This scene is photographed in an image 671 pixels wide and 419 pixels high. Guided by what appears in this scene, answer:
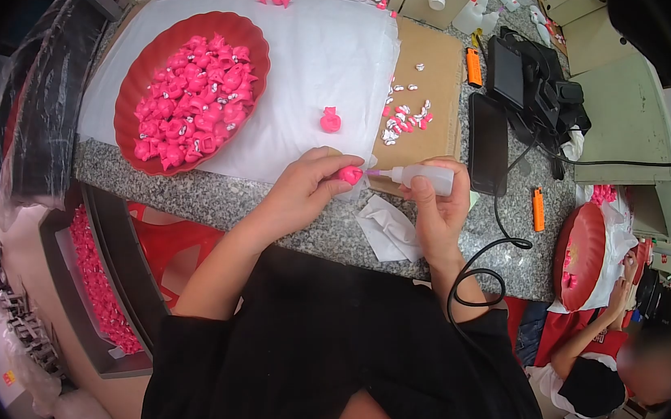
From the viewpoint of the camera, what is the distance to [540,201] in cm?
33.9

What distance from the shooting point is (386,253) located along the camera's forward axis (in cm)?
32.8

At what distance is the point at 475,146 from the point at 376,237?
20.7 cm

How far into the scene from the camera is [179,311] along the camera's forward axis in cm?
25.8

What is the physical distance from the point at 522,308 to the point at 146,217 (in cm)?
173.2

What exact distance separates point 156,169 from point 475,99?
1.552 feet

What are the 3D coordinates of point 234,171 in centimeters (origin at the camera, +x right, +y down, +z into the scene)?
(-13.3, -5.2, 31.0)

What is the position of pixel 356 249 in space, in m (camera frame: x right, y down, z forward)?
(0.028, 0.053, 0.329)

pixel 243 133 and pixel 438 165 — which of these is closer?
pixel 438 165

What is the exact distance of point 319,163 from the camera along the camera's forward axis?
25.0cm

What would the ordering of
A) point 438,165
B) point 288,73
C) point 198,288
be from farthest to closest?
point 288,73 > point 198,288 > point 438,165

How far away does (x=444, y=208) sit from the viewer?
238 mm

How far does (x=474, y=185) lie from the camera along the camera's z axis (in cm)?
33.1

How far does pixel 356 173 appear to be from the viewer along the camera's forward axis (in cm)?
27.8

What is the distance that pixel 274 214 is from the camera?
0.24 metres

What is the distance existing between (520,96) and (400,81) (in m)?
0.23

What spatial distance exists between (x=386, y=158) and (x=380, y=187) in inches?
1.54

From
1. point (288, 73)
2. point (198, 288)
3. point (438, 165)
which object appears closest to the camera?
point (438, 165)

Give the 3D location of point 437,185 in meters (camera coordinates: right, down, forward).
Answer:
(0.099, -0.024, 0.227)

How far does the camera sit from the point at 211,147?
271mm

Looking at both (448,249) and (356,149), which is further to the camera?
(356,149)

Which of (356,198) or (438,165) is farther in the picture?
(356,198)

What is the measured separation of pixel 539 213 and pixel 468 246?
175mm
